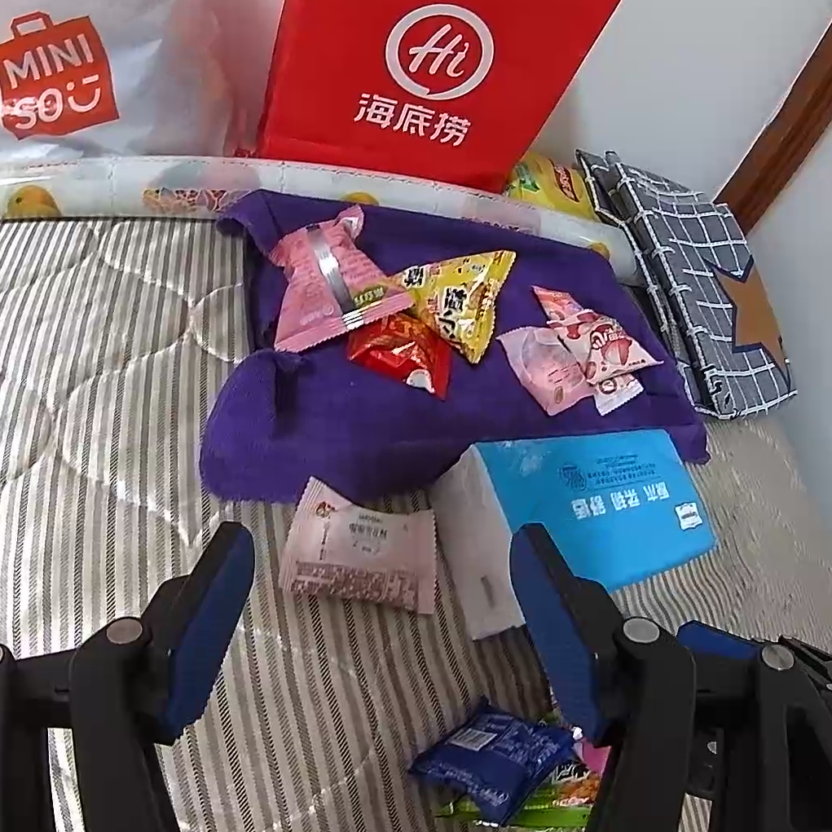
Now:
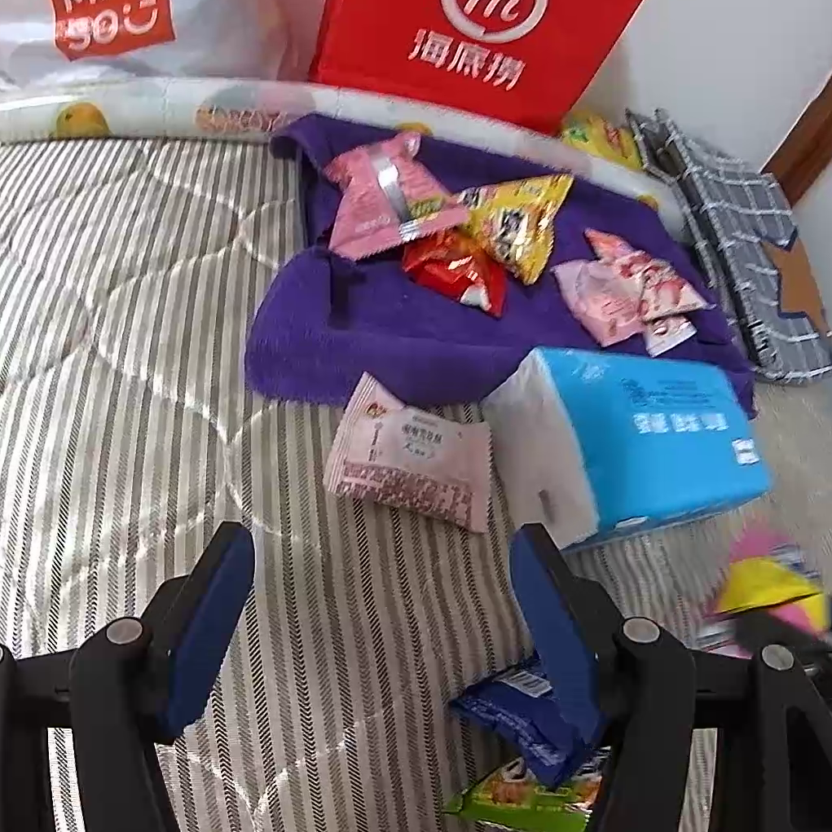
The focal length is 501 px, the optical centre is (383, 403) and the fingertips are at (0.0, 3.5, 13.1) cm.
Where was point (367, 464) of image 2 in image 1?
[317, 563]
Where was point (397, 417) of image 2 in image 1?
[344, 516]
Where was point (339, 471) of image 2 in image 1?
[292, 571]
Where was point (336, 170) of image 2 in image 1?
[281, 255]
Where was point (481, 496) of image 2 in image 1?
[427, 582]
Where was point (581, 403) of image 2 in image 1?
[517, 498]
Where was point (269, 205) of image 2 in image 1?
[217, 291]
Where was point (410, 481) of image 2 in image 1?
[359, 575]
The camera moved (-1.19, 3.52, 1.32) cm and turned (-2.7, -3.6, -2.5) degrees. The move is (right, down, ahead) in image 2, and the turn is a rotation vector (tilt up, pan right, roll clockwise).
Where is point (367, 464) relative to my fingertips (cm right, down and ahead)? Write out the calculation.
Same point in image 1: (317, 563)
Lens distortion: too large to triangulate
Depth ≈ 20.7 cm
Right of the camera = (x - centre x) · depth / focal length = (367 - 383) · 20.7 / 501 = -0.7 cm
Down from the camera = (y - centre y) · depth / focal length = (464 - 403) · 20.7 / 501 = 2.5 cm
From the fingertips = (right, down, depth) - fingertips = (-0.7, 2.5, 20.7) - (0.0, 3.5, 13.1) = (-0.7, -1.0, 7.6) cm
Between the fingers? no
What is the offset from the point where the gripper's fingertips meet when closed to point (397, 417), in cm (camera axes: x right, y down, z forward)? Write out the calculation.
Same point in image 1: (344, 516)
Lens distortion: small
Corrected for the turn = (344, 516) rotated by (2.7, 3.6, 2.5) degrees = (371, 490)
Parallax in y = 490 - 417 = 73 px
Pixels from centre = 490 - 403 = 87 px
Depth = (focal length · move down - pixels from centre · move ahead) / parallax = (501 · 3.52 - 87 · 1.32) / 73 = (1763.52 - 114.84) / 73 = 1648.68 / 73 = 22.6 cm
Right of the camera = (x - centre x) · depth / focal length = (397 - 383) · 22.6 / 501 = 0.6 cm
Down from the camera = (y - centre y) · depth / focal length = (417 - 403) · 22.6 / 501 = 0.6 cm
From the fingertips = (right, down, depth) - fingertips = (0.6, 0.6, 22.6) - (0.0, 3.5, 13.1) = (0.6, -2.9, 9.5) cm
Between the fingers? no
